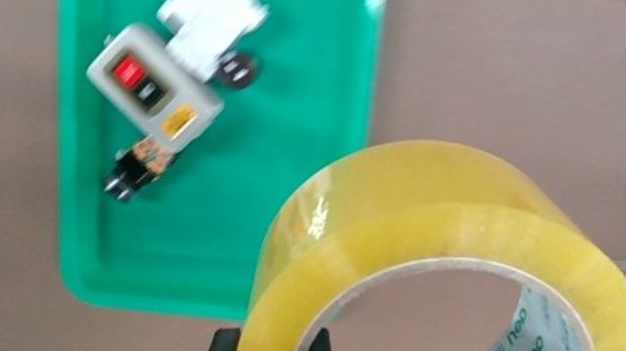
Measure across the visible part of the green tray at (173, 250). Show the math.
Actual size: about 25.9 cm
Edges: (60, 114), (364, 144)
Size in the image = sqrt((364 - 60)^2 + (144 - 114)^2) = 305 px
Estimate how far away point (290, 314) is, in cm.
13.4
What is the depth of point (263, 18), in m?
0.432
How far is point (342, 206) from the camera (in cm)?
13.8
